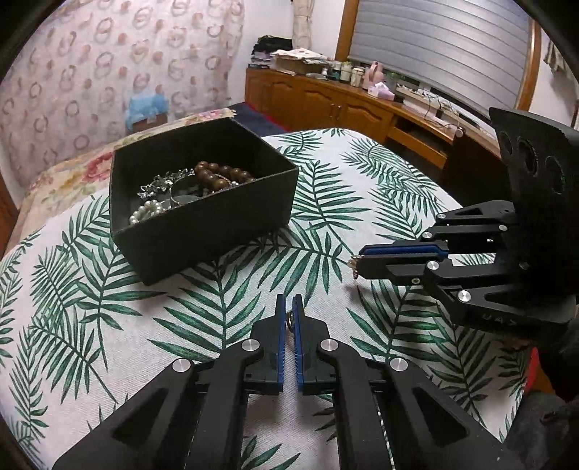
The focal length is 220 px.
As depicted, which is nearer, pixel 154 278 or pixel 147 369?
pixel 147 369

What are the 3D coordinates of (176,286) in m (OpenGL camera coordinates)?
(-0.078, -0.028, -0.138)

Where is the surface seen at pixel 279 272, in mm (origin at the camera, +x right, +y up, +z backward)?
(-7, -19, -159)

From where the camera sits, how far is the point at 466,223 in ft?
0.410

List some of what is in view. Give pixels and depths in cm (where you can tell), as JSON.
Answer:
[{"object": "floral bed", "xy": [72, 173]}, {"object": "leaf-print cloth", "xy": [362, 202], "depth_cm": 22.7}, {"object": "open black box", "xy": [203, 231], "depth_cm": 13.3}, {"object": "brown bead bracelet", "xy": [220, 175]}]

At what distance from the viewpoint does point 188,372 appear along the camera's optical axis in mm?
61

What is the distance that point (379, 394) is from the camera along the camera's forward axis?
63mm

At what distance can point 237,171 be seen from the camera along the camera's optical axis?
0.205 meters

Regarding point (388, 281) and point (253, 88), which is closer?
point (388, 281)

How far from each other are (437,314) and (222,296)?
170 millimetres

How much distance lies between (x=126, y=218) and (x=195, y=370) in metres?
0.137

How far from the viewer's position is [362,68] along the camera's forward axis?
1.255 meters

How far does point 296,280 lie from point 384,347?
79 millimetres

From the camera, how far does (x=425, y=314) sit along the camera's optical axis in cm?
15.0

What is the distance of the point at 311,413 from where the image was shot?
10.0cm

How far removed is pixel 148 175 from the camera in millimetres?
185

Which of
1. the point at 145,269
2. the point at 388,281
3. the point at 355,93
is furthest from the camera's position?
the point at 355,93

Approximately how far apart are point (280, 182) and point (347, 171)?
0.151 metres
